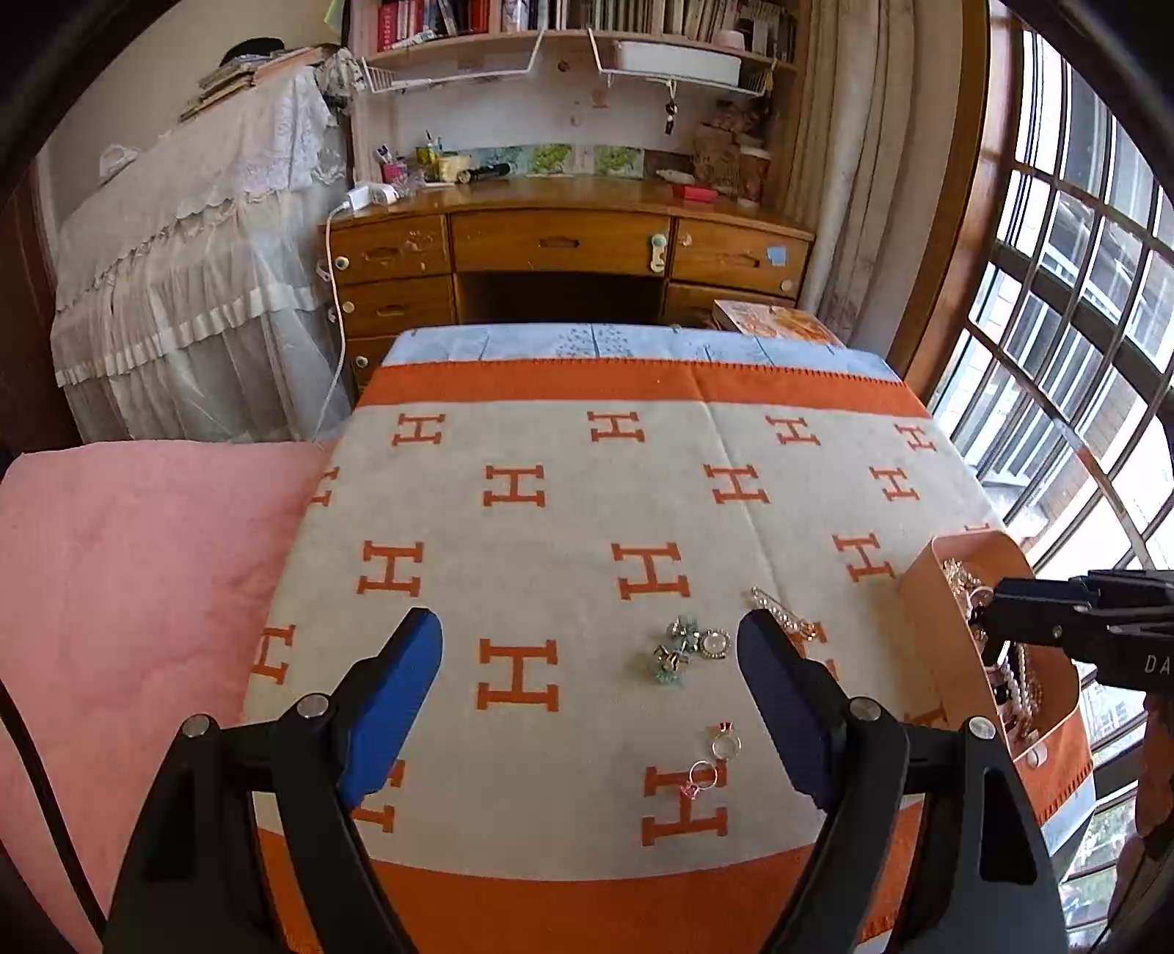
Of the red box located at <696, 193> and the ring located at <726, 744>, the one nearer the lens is the ring.
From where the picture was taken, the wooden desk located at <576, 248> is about 88.9 centimeters away.
